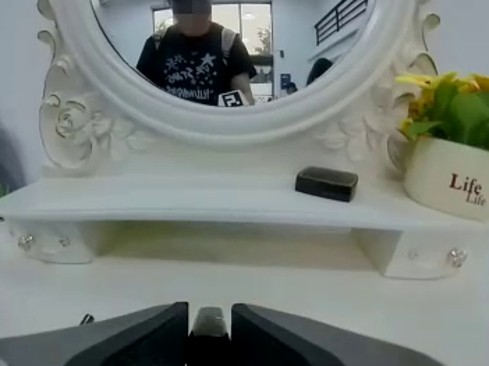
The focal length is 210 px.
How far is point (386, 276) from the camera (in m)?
0.209
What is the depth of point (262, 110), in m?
0.247
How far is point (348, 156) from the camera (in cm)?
26.3
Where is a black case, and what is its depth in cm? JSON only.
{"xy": [325, 183], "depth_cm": 21.1}
